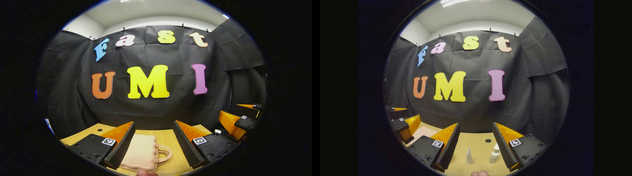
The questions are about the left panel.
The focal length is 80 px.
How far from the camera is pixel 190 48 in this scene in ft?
2.001

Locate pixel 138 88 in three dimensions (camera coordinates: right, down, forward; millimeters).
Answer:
(-130, -4, 591)

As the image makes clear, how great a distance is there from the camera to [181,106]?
57.7 centimetres

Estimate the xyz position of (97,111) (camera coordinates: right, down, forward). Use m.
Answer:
(-0.586, 0.252, 0.581)

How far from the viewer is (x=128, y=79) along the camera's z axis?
1.961 ft

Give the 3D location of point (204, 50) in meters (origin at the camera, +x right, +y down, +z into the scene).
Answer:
(0.517, -0.454, 0.610)

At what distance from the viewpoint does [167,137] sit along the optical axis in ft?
1.530

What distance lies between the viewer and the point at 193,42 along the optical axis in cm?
61.6

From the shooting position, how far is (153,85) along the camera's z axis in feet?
1.928

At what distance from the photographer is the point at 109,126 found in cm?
57.5

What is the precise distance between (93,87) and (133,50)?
0.576 meters

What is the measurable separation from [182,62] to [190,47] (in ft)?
0.778

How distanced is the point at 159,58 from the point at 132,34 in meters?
0.505

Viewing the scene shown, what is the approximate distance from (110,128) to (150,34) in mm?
1143

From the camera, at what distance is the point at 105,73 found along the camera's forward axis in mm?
608

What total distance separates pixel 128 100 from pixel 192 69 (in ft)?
2.018

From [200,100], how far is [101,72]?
96.9 cm

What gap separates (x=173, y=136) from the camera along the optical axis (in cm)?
46.8
